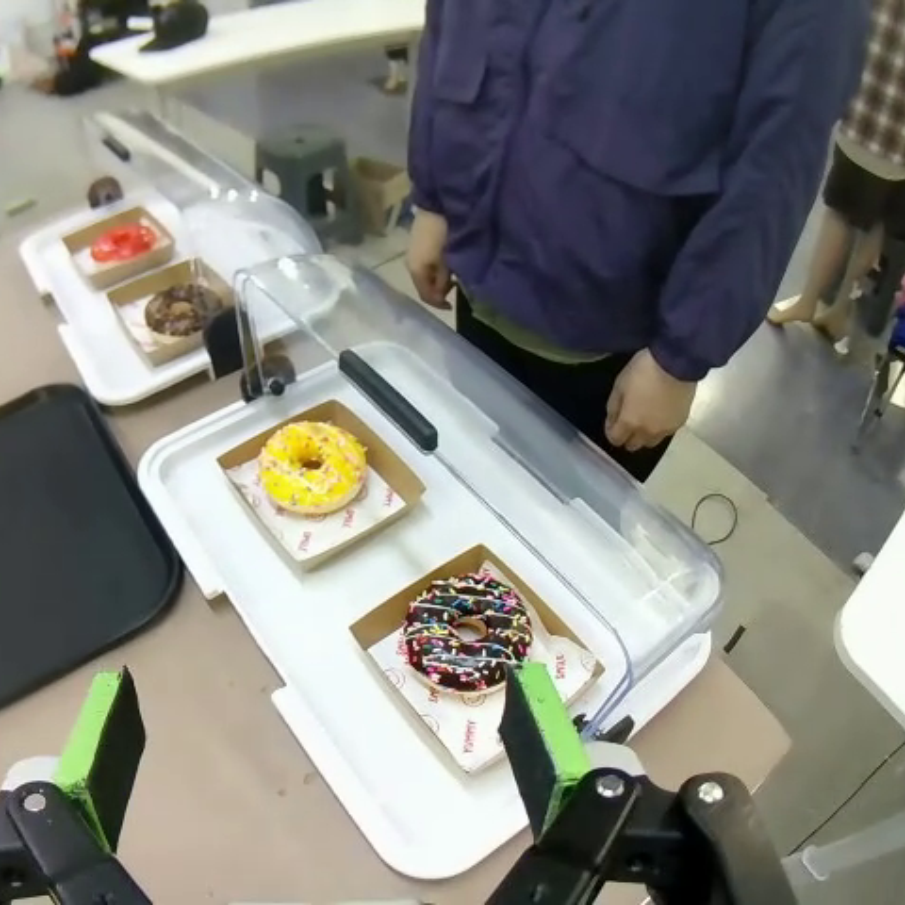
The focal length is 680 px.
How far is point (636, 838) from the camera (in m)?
0.081
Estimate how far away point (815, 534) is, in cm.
154.8
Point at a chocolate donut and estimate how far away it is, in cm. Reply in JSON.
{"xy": [178, 312], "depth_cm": 75.9}
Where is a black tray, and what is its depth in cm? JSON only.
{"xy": [34, 557], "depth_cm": 56.7}
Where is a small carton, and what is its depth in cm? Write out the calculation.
Position in the image: (312, 538)
Edges: (257, 519), (382, 441)
Apparent span = sqrt((382 - 257)**2 + (519 - 441)**2) = 147 px
Physical span ~ 13.0 cm
Depth = focal length * physical span / apparent span = 680 * 13.0 / 147 = 60.1 cm
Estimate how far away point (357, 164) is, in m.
2.475
